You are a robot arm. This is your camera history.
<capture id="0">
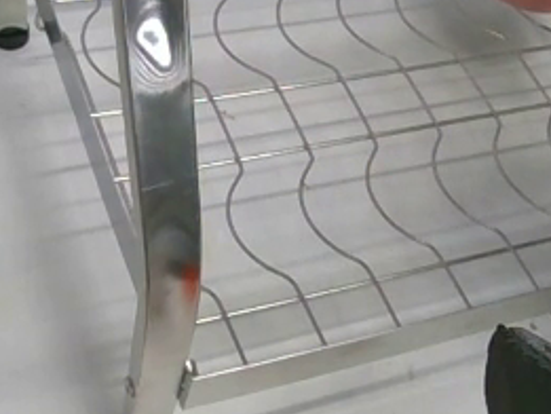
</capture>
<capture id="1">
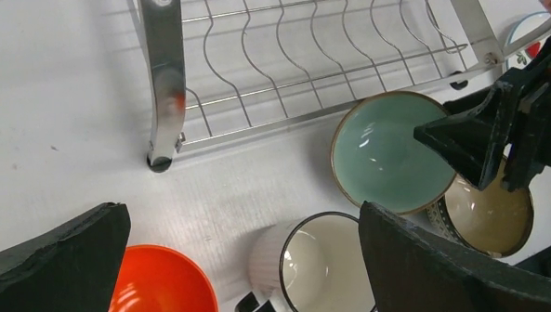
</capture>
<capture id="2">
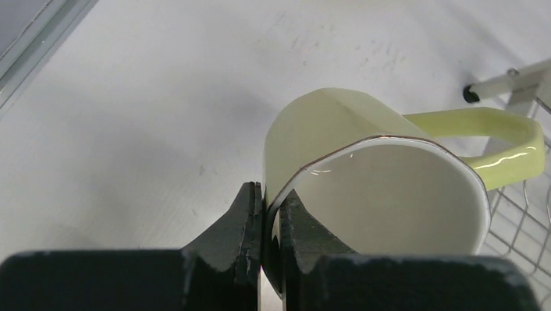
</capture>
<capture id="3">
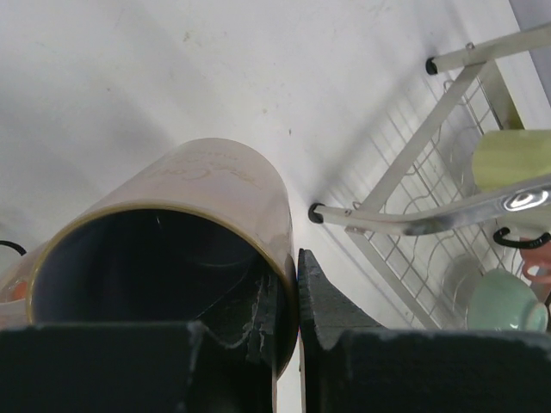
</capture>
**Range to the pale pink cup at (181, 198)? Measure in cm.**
10.4 cm.

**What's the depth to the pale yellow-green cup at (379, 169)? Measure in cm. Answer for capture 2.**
15.4 cm.

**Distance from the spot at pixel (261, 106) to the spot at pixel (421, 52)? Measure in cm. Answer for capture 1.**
22.7 cm.

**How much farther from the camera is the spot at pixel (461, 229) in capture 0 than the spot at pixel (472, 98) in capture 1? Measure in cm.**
16.4 cm.

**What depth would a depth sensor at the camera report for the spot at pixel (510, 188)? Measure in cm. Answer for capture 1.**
31.3 cm.

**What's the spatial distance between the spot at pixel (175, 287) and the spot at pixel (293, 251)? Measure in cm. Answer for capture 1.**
12.0 cm.

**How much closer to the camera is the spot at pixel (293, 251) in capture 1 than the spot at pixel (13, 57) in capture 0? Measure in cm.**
14.0 cm.

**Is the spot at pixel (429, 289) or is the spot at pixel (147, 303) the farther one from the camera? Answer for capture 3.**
The spot at pixel (429, 289).

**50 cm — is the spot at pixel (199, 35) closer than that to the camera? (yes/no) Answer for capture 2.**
Yes.

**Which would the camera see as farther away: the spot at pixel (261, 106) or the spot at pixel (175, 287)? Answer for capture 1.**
The spot at pixel (261, 106).

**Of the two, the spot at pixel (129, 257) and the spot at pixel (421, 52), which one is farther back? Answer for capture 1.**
The spot at pixel (421, 52).

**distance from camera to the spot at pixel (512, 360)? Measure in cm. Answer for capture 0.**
13.7 cm.

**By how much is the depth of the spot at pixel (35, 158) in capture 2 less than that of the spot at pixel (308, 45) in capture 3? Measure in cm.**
12.2 cm.

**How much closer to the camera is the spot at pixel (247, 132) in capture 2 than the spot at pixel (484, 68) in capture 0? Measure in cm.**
27.4 cm.

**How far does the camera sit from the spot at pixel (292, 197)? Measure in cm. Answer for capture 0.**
51.0 cm.

